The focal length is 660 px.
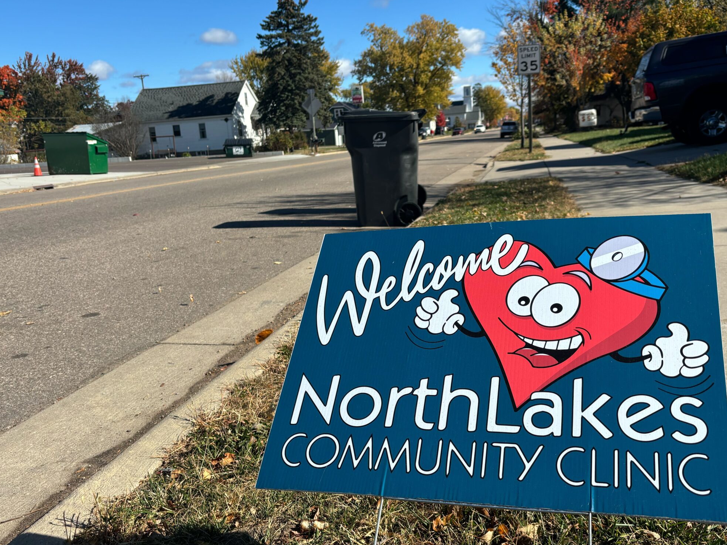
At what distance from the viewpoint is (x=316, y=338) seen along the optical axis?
215cm

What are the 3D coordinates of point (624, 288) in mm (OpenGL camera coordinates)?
(754, -47, -1889)

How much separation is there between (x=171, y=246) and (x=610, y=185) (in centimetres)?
642

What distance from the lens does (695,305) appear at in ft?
5.93

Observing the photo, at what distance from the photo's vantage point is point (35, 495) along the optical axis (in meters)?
2.71

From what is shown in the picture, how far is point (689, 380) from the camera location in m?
1.69

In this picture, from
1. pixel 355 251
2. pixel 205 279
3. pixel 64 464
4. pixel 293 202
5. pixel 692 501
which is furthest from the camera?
pixel 293 202

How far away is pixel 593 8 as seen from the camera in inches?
1450

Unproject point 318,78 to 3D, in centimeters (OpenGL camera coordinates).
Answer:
(-431, 1875, -6480)

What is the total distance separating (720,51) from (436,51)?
71.2 meters

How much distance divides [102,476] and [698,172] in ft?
30.9

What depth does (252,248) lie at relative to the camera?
798 cm

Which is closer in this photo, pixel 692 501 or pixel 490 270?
pixel 692 501

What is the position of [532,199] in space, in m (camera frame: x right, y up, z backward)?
(2.29, 0.99, -8.94)

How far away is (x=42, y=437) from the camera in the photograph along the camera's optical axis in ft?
10.6

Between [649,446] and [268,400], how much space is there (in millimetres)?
2081

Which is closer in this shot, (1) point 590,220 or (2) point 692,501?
(2) point 692,501

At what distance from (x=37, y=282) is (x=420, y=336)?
566cm

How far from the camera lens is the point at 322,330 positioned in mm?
2164

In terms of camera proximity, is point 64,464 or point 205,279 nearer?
point 64,464

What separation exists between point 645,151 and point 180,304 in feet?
42.3

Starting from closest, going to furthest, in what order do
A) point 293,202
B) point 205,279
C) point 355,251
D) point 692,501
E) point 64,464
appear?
point 692,501
point 355,251
point 64,464
point 205,279
point 293,202

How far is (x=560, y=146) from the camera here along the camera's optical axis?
24.1 metres
